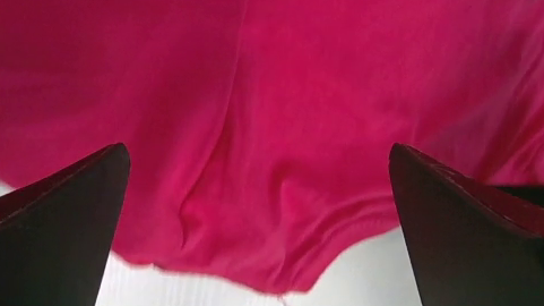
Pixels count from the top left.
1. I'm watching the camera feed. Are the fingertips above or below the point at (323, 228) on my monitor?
above
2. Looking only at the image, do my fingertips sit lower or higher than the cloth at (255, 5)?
lower
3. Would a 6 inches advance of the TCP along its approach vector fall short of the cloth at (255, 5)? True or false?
false
